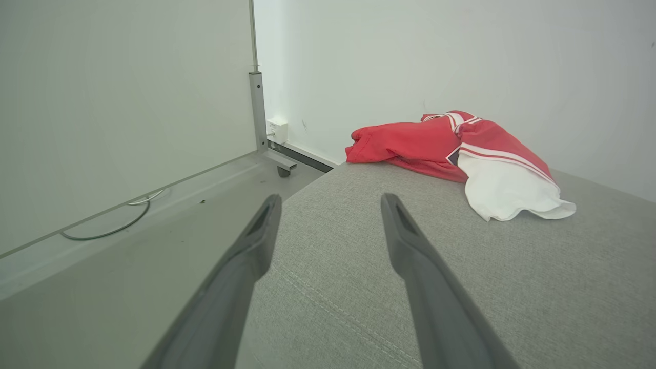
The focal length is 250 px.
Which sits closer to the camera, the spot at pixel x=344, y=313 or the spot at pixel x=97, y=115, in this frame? the spot at pixel x=344, y=313
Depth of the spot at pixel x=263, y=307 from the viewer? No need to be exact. 24 cm
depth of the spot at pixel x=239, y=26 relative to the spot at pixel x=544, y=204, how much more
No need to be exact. 46 cm
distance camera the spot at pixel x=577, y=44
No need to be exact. 49 cm
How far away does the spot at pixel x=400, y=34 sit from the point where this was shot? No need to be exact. 68 cm
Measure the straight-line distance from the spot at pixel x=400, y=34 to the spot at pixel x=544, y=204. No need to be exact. 60 cm
